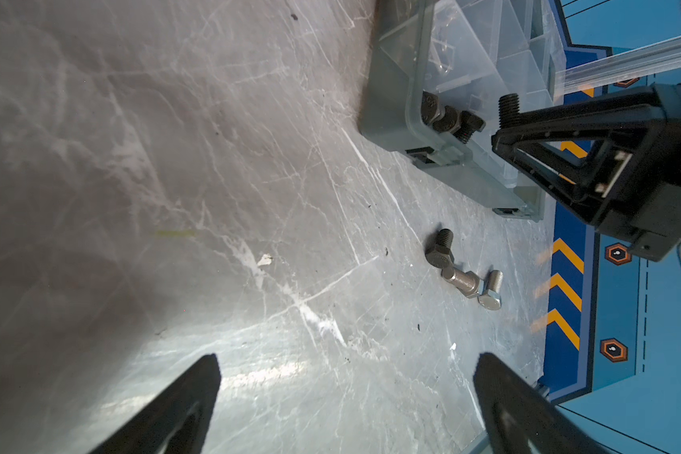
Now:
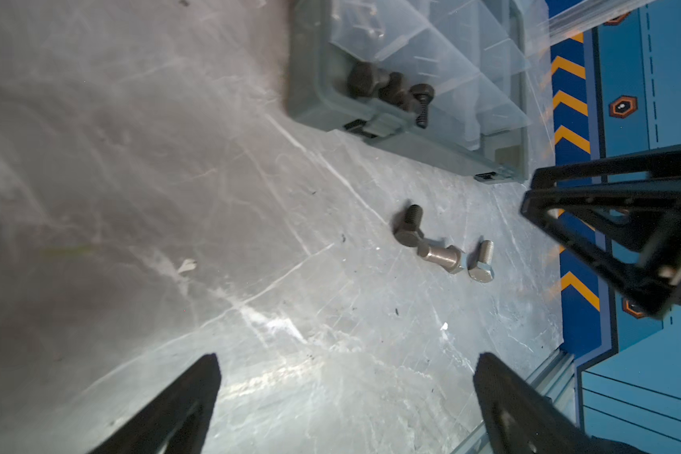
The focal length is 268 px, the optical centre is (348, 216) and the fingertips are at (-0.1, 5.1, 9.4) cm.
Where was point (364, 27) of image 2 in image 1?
[436, 62]
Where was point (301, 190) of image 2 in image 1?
[360, 202]
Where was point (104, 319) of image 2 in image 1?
[196, 301]
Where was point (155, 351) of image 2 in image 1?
[230, 337]
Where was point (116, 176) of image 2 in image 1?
[222, 168]
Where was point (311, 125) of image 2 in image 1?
[376, 144]
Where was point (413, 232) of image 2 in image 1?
[446, 255]
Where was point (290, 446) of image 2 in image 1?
[322, 443]
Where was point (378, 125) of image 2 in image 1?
[441, 155]
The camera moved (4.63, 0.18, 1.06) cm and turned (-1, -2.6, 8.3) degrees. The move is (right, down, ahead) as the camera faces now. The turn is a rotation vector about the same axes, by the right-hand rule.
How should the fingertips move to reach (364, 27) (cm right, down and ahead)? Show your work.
Same point in image 1: (436, 62)
Lens distortion: small
With the camera's turn undone = (436, 62) rotated by (1, 2.6, -8.3) degrees = (426, 41)
Shift in x = 426 - 364 = 62 px
Pixels from centre = 426 - 348 = 78 px
Depth = (focal length × move right - pixels from centre × move ahead) / shift = (268 × 4.63 - 78 × 1.06) / 62 = (1240.84 - 82.68) / 62 = 1158.16 / 62 = 18.7 cm
Right of the camera ≈ 1.2 cm
Down from the camera ≈ -12.4 cm
Offset = (right, down, depth) - fingertips = (1.2, -12.4, 18.7) - (-0.1, 5.1, 9.4) = (1.3, -17.5, 9.3) cm
Would closing now pinch that exact spot? no
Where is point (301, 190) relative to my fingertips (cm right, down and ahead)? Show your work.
Same point in image 1: (360, 202)
Lens distortion: small
With the camera's turn undone = (360, 202) rotated by (1, 2.6, -8.3) degrees = (370, 195)
Shift in x = 370 - 301 = 69 px
Pixels from centre = 370 - 348 = 22 px
Depth = (focal length × move right - pixels from centre × move ahead) / shift = (268 × 4.63 - 22 × 1.06) / 69 = (1240.84 - 23.32) / 69 = 1217.52 / 69 = 17.6 cm
Right of the camera = (x - centre x) × depth / focal length = (301 - 348) × 17.6 / 268 = -3.1 cm
Down from the camera = (y - centre y) × depth / focal length = (190 - 216) × 17.6 / 268 = -1.7 cm
Offset = (right, down, depth) - fingertips = (-3.1, -1.7, 17.6) - (-0.1, 5.1, 9.4) = (-3.0, -6.8, 8.2) cm
Would closing now pinch that exact spot? no
